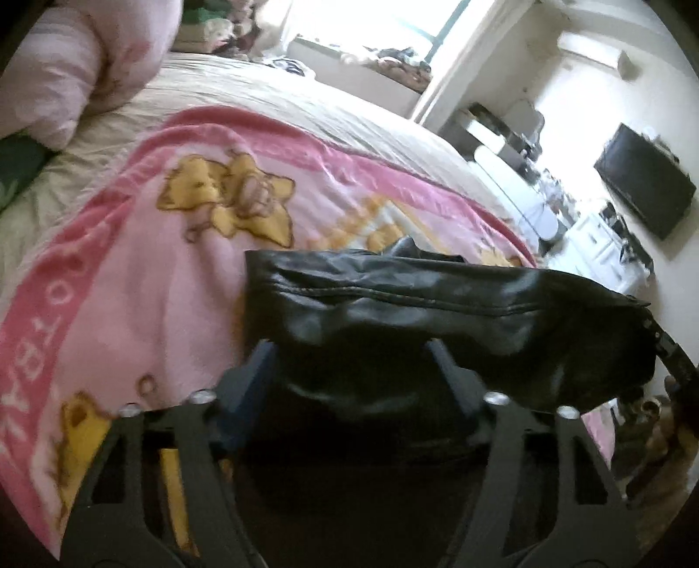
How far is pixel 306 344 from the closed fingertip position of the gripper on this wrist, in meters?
0.067

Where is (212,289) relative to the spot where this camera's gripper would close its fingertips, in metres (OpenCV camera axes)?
(-0.128, -0.025, 0.100)

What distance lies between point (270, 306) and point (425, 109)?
8.983 feet

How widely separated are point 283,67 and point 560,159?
2399 mm

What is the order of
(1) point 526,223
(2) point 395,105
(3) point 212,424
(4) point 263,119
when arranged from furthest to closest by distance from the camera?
(2) point 395,105
(1) point 526,223
(4) point 263,119
(3) point 212,424

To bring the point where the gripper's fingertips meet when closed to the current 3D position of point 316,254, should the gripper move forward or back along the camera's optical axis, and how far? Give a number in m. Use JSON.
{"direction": "forward", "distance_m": 0.146}

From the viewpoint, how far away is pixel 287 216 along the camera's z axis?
0.344 meters

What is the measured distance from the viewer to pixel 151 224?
0.241m

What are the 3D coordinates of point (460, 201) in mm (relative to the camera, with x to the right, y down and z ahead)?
(309, -216, 683)

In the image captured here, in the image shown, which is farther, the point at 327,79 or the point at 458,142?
the point at 458,142

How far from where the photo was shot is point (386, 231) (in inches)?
16.80

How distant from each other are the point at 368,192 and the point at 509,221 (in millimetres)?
704

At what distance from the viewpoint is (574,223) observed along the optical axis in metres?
1.241

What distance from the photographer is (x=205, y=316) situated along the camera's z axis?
211 mm

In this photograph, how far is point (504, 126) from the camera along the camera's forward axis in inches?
82.91

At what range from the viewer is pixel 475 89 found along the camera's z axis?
2054mm

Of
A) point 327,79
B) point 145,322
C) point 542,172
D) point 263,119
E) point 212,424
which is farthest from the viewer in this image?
point 327,79

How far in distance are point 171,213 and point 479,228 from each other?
0.653 meters

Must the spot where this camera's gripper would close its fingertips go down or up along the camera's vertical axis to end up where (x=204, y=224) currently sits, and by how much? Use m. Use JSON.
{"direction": "up", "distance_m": 0.096}

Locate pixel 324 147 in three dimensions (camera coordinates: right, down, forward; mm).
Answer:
(-54, -292, 547)

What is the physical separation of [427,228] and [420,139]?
2.792ft

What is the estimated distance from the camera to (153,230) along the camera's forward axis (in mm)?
237

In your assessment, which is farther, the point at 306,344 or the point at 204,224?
the point at 204,224

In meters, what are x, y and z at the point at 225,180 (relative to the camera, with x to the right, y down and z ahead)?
(-0.179, -0.143, 0.343)

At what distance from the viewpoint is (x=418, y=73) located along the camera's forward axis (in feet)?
6.687

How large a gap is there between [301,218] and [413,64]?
2.692 m
